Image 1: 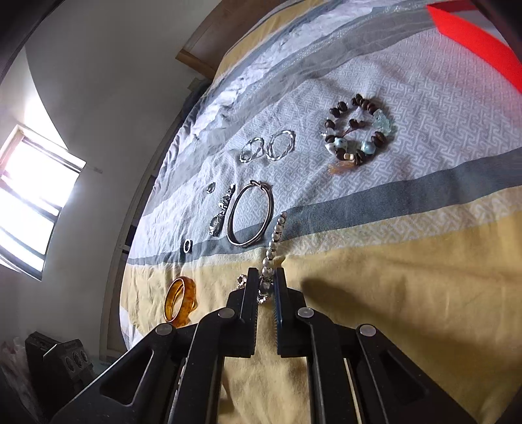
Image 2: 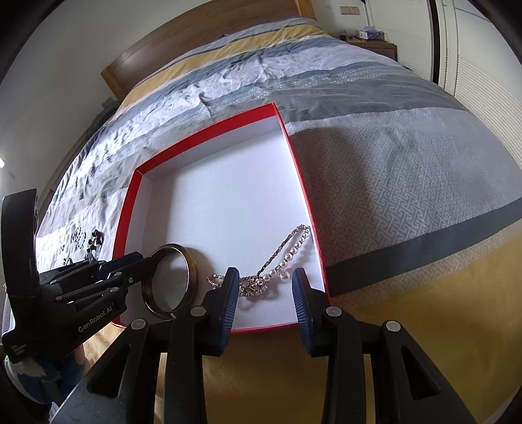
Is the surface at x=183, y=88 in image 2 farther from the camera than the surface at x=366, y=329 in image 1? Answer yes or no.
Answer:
yes
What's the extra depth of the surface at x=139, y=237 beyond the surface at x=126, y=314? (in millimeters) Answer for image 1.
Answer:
125 millimetres
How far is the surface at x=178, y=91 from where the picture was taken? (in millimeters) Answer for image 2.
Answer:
629 millimetres
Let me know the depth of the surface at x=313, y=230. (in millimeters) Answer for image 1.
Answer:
134 millimetres
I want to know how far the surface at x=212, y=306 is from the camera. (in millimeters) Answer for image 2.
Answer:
82 millimetres
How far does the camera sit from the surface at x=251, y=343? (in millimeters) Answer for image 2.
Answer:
126 millimetres
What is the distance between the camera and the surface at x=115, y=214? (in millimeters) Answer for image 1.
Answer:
1174 millimetres
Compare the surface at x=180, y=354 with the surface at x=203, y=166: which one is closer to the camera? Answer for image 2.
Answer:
the surface at x=180, y=354
